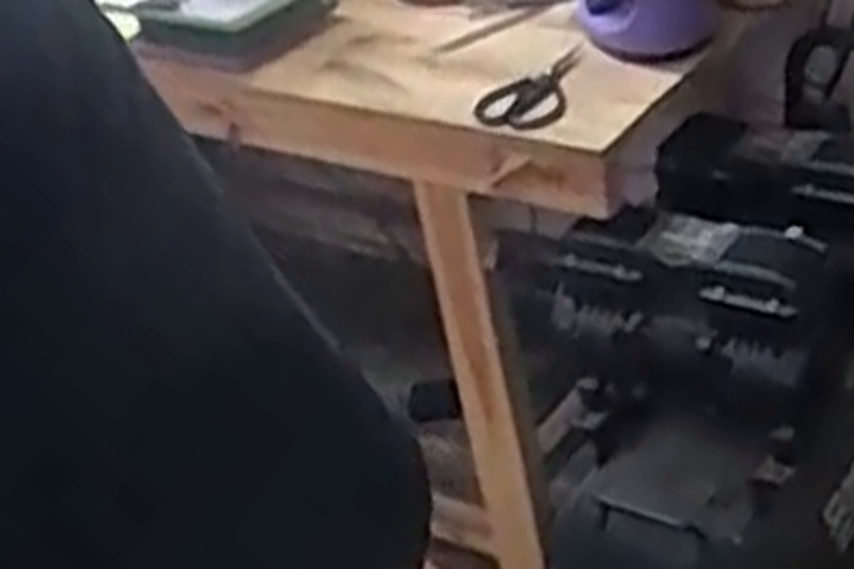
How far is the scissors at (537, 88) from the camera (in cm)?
158.9
